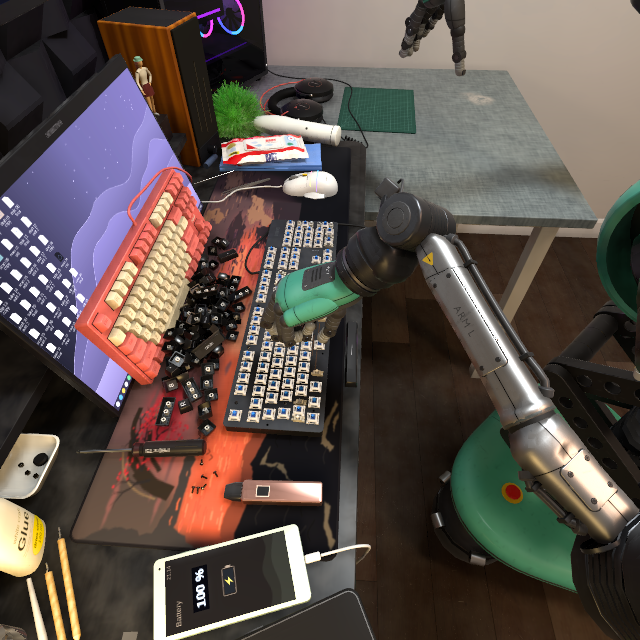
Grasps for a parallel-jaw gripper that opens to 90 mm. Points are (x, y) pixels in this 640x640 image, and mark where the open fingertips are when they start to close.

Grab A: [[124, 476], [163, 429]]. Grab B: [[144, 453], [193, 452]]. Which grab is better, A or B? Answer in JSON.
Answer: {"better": "A", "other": "too_narrow"}

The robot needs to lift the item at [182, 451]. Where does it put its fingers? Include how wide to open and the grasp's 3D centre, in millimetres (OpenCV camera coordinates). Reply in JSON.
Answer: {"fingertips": [[139, 468], [147, 437]], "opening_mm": 41, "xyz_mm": [-221, 166, 532]}

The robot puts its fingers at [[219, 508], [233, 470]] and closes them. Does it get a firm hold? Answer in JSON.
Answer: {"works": false, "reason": "off_balance"}

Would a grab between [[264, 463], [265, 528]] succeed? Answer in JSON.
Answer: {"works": true}

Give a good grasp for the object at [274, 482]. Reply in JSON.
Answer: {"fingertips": [[273, 515], [276, 474]]}

